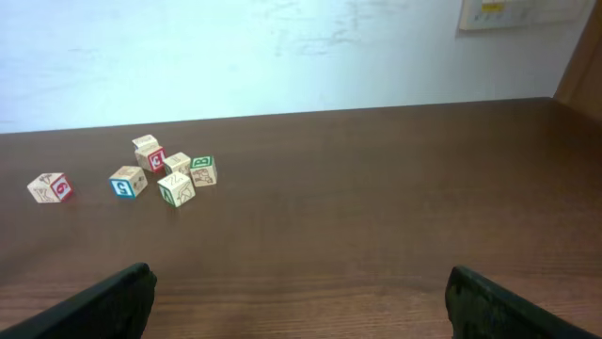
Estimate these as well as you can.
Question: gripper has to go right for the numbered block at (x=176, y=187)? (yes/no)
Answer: No

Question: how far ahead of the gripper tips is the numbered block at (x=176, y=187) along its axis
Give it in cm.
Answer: 26.4

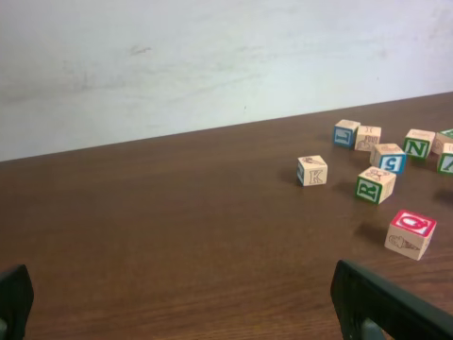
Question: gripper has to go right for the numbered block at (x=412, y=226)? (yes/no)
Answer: Yes

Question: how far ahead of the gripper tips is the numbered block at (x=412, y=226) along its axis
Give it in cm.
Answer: 16.5

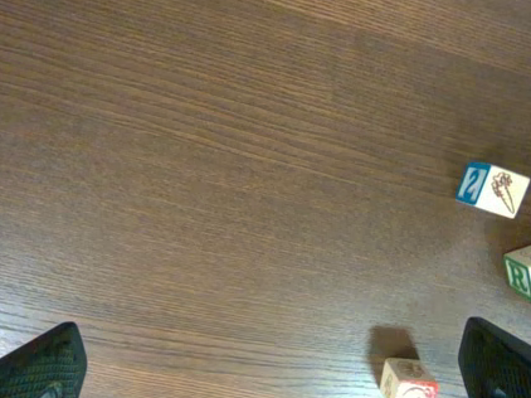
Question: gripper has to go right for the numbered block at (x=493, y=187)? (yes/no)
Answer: Yes

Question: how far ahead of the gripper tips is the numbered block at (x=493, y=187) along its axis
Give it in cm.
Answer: 17.8

